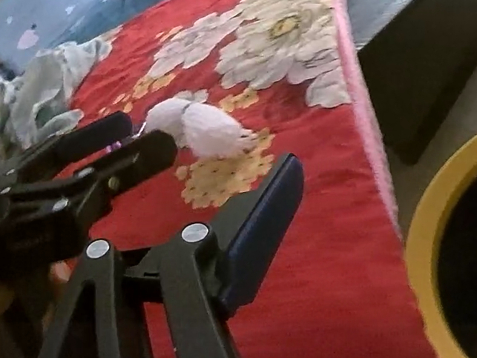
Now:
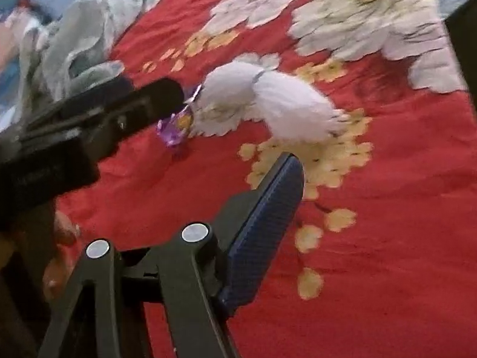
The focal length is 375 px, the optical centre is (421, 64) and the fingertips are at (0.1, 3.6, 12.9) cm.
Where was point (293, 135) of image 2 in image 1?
[209, 153]
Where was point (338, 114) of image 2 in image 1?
[247, 134]
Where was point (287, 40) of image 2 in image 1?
[214, 76]
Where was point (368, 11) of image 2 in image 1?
[278, 44]
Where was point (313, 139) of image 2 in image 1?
[228, 156]
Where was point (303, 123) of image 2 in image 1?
[217, 142]
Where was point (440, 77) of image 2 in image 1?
[330, 94]
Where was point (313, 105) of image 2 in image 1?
[224, 127]
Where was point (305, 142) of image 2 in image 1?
[221, 159]
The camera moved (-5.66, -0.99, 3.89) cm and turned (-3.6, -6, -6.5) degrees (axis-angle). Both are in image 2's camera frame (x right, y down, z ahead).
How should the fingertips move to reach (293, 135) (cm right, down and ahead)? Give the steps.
Same point in image 1: (209, 153)
Lens distortion: too large to triangulate
Depth ≈ 21.7 cm
Right of the camera ≈ -7.9 cm
Down from the camera ≈ 4.3 cm
Offset = (right, down, depth) − fingertips = (-7.9, 4.3, 21.7) − (0.1, 3.6, 12.9) = (-8.0, 0.7, 8.8) cm
Between the fingers? no
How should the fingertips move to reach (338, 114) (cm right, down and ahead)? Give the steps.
Same point in image 1: (247, 134)
Lens distortion: too large to triangulate
Depth ≈ 24.1 cm
Right of the camera ≈ -5.5 cm
Down from the camera ≈ 3.3 cm
Offset = (right, down, depth) − fingertips = (-5.5, 3.3, 24.1) − (0.1, 3.6, 12.9) = (-5.6, -0.3, 11.2) cm
Between the fingers? no
